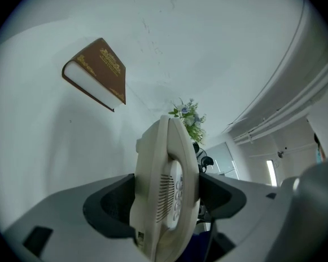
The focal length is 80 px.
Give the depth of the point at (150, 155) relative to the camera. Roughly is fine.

Approx. 87 mm

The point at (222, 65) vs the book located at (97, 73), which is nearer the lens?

The book located at (97, 73)

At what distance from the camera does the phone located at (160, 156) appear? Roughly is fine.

Approx. 83 mm

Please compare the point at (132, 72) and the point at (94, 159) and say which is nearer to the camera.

The point at (94, 159)

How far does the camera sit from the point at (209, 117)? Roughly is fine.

Approx. 1026 mm

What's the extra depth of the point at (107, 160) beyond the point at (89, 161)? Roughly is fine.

Approx. 39 mm

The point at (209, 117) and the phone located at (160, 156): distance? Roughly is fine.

Approx. 1136 mm

